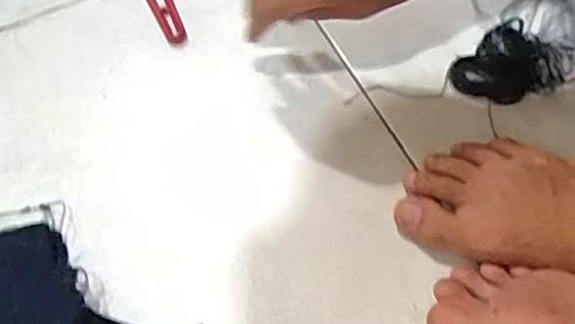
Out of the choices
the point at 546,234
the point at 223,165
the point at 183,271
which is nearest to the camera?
the point at 546,234

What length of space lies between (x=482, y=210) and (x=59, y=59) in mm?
361

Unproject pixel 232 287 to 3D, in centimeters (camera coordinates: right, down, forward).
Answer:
(-3.7, 8.6, 43.8)

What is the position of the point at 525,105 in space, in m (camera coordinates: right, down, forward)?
(0.186, -0.044, 0.492)

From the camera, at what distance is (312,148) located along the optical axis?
19.15 inches

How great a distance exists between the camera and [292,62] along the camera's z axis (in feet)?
1.72

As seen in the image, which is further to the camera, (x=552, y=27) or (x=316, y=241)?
(x=552, y=27)

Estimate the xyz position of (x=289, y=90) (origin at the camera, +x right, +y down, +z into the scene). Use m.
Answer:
(0.002, -0.057, 0.512)

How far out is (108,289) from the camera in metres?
0.44

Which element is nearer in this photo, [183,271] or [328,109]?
[183,271]

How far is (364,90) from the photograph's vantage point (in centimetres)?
50.7

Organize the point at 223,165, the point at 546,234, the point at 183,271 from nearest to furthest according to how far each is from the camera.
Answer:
the point at 546,234, the point at 183,271, the point at 223,165

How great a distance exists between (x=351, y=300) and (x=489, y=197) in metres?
0.12

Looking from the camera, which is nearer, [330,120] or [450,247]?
[450,247]

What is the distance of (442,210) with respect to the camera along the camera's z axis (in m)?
0.44

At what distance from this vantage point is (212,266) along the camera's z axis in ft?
1.47

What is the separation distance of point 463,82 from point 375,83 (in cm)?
6.9

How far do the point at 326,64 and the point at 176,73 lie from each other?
0.12 m

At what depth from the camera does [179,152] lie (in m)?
0.50

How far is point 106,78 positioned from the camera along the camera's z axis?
0.53 metres

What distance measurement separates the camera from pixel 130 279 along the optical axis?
444mm

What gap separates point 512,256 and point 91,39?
14.95 inches

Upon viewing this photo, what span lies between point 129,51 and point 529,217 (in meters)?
0.34
